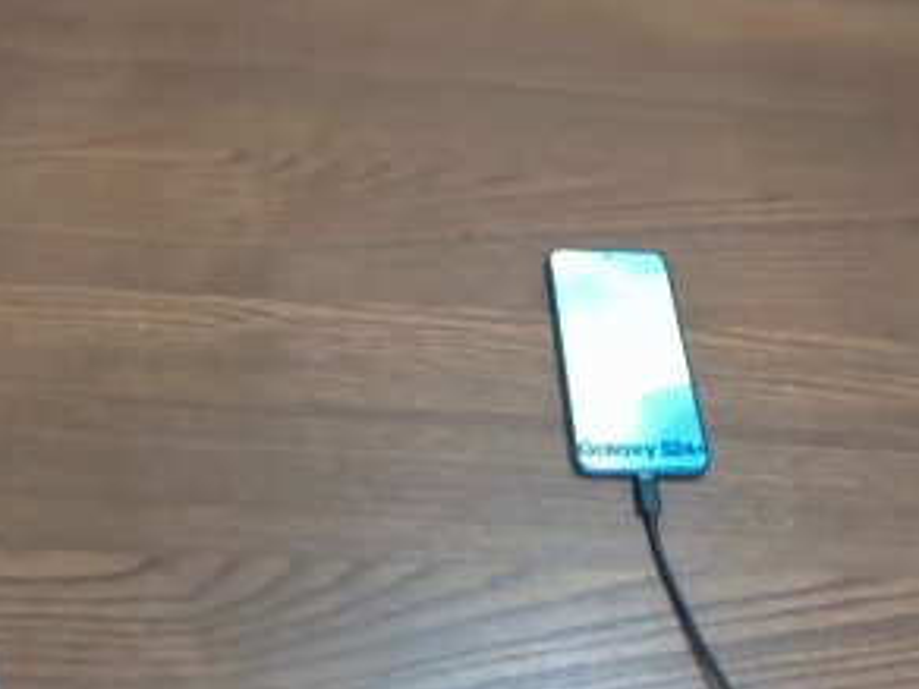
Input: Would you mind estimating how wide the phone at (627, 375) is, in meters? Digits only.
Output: 0.077
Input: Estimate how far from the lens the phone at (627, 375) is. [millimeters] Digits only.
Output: 580
